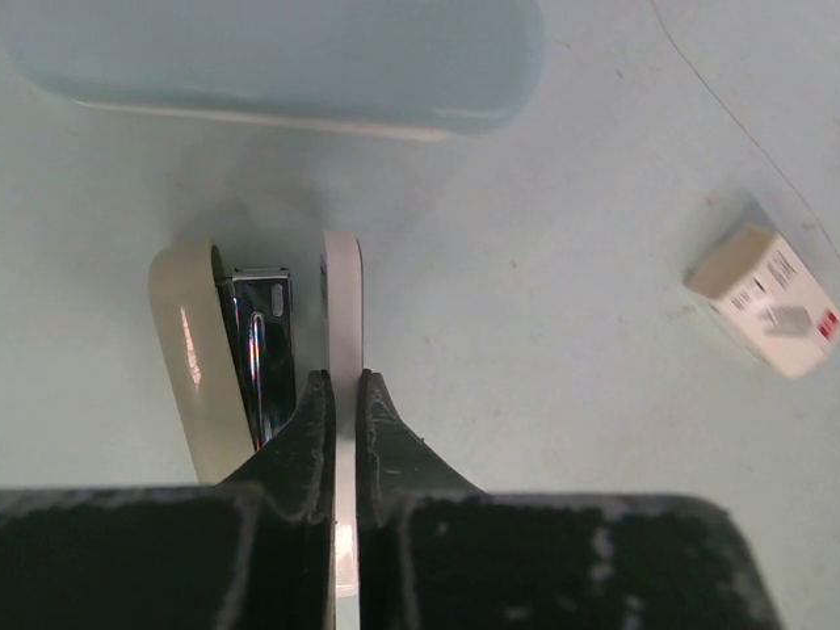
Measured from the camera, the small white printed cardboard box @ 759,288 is 187 mm away.
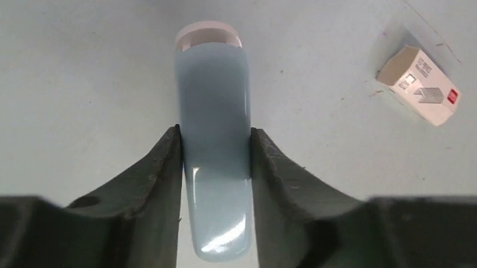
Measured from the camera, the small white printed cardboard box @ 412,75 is 213 mm away.
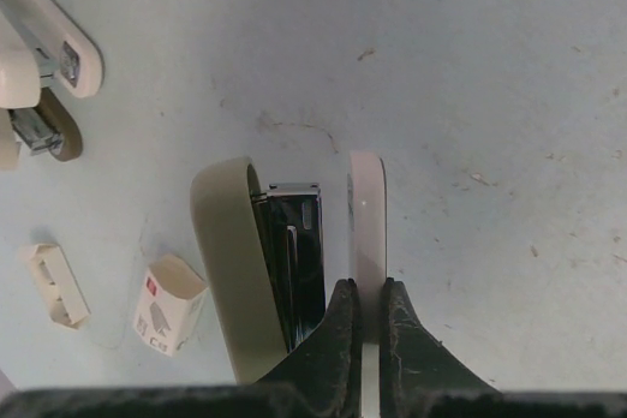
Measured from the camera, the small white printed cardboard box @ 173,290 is 260 mm away.
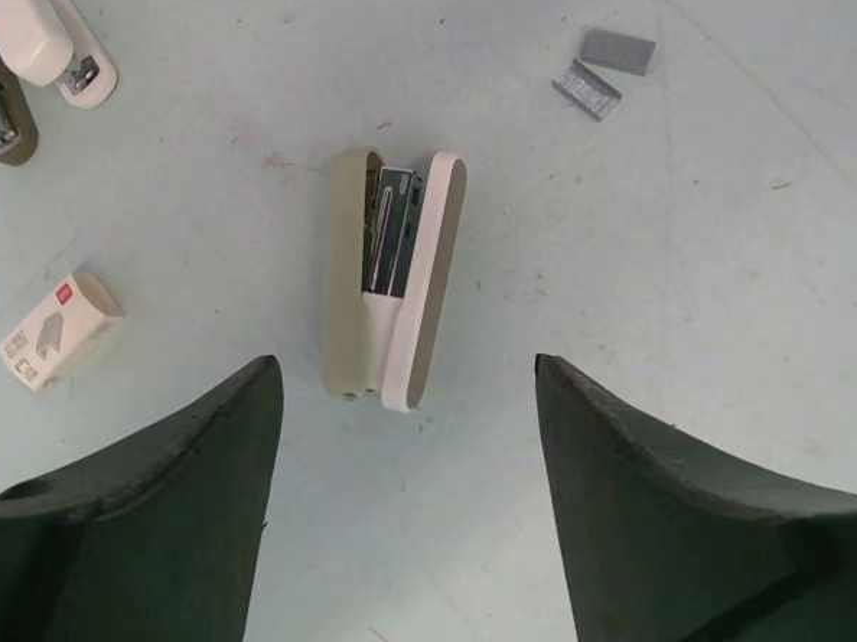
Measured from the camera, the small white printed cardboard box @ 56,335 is 291 mm away.
